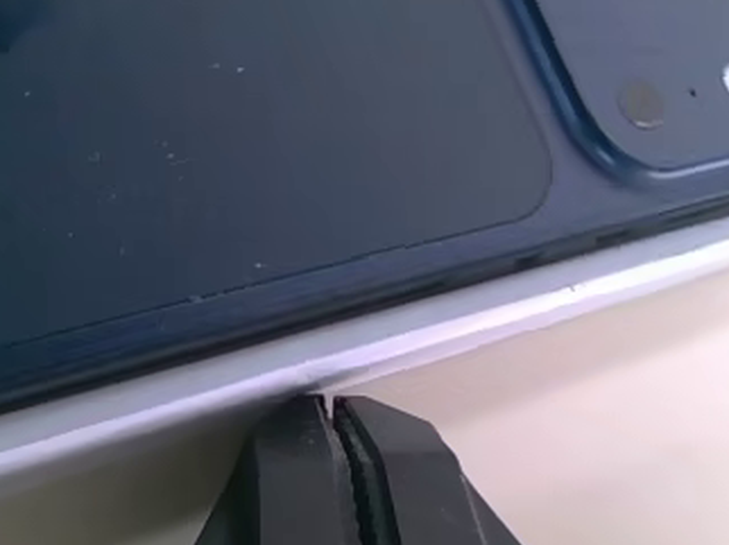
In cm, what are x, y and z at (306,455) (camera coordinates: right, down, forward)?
(-0.5, 1.7, 8.0)

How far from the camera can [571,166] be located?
110 mm

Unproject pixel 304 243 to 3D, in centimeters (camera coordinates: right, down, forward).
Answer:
(-0.6, -0.3, 8.9)

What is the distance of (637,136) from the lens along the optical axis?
4.52 inches

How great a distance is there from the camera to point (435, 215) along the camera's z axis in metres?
0.098

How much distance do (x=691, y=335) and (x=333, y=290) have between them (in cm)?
7.1

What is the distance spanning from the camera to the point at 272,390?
3.49 inches

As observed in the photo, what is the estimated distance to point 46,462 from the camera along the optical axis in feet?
0.249

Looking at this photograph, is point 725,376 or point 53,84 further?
point 725,376

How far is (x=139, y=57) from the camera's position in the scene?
0.292 ft

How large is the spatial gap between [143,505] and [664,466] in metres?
0.077

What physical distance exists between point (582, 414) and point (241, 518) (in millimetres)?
63

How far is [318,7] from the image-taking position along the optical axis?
10.2cm

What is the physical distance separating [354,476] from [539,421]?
4.3cm

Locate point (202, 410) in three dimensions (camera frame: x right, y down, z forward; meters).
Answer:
(-0.015, 0.013, 0.082)

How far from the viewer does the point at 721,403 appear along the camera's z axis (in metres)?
0.136

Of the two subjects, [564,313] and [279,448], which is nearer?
[279,448]

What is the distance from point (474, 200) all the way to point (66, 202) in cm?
4.4

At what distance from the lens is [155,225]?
0.083 m
